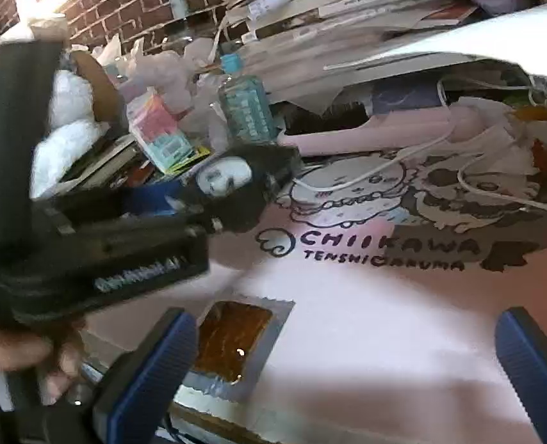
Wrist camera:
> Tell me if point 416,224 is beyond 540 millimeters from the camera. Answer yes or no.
no
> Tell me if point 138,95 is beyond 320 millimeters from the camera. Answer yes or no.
yes
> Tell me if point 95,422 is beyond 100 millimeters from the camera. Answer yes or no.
no
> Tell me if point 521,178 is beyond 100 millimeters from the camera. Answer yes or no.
yes
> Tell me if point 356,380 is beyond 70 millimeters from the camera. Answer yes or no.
yes
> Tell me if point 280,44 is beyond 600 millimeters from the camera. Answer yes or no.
no
